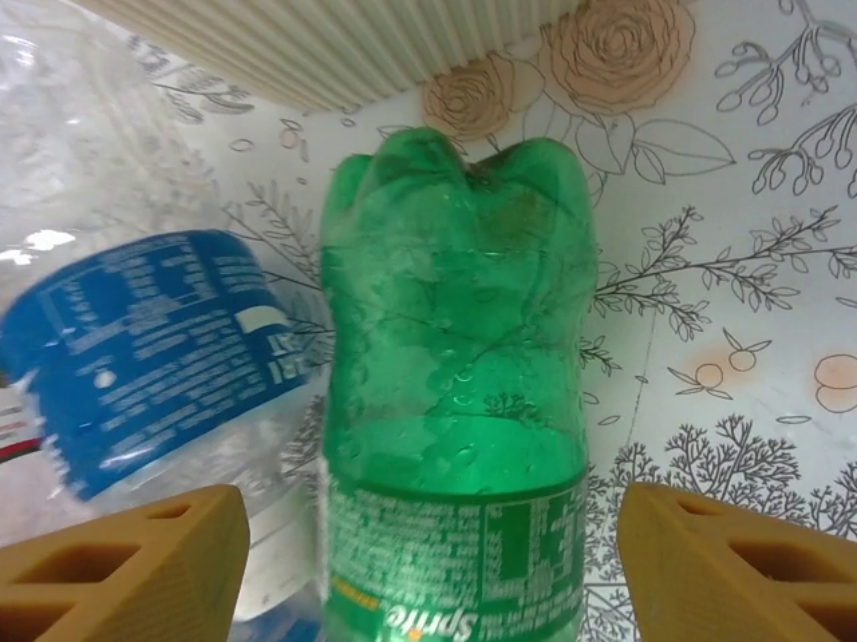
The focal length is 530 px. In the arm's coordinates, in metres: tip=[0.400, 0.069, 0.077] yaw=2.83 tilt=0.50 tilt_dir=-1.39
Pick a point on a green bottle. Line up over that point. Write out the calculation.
Green bottle: pixel (455, 401)
Going straight down, the gripper lands at: (436, 506)
Gap right in the image ≈ 0.002 m
Gap up in the image ≈ 0.019 m
Image right, in the arm's axes = (cos(yaw), sin(yaw)) = (cos(2.83), sin(2.83)) = (-0.952, 0.307)
Image up, in the arm's axes = (-sin(yaw), cos(yaw)) = (-0.307, -0.952)
Move = gap right × image right + gap up × image up = 0.002 × (-0.952, 0.307) + 0.019 × (-0.307, -0.952) = (-0.008, -0.017) m
New position = tip + move = (0.400, 0.069) + (-0.008, -0.017) = (0.392, 0.052) m
Distance to move = √((-0.008)² + (-0.017)²) = 0.019 m
Lined up before moving (within 0.02 m)? 0.019 < 0.02, so yes
